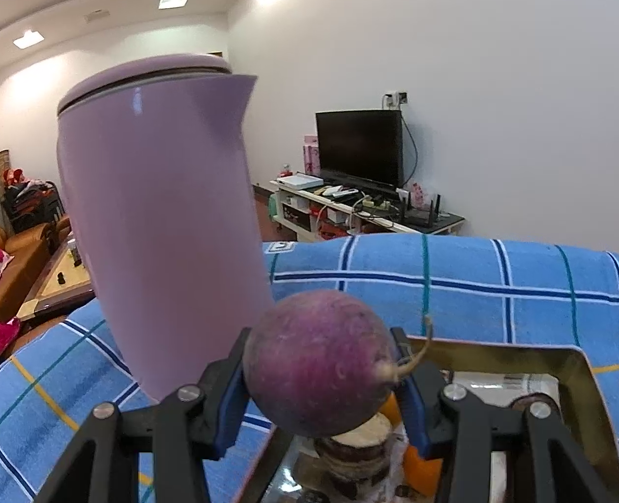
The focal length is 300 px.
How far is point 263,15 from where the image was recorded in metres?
2.480

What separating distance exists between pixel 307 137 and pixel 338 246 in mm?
2197

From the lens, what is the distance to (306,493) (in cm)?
13.1

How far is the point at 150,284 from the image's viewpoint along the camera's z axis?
14.7 centimetres

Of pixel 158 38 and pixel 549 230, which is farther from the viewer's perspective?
pixel 158 38

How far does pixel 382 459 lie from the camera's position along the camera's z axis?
0.125 m

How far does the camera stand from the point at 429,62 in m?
1.276

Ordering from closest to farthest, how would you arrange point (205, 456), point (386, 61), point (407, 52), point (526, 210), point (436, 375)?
point (205, 456) < point (436, 375) < point (526, 210) < point (407, 52) < point (386, 61)

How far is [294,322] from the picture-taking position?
0.083 metres

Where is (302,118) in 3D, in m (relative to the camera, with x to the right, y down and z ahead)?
(-0.073, -1.165, 2.467)

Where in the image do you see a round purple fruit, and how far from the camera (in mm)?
[321, 365], 75 mm

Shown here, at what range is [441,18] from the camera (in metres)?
1.092

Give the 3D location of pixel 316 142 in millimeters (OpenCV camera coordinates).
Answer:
(51, -832, 2205)

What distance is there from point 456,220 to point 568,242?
592 millimetres

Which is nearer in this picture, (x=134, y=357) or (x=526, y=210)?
(x=134, y=357)

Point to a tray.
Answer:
[591,395]

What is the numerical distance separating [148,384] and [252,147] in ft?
12.170

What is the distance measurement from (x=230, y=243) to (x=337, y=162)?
1935 millimetres

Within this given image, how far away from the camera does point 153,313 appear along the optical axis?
0.154m
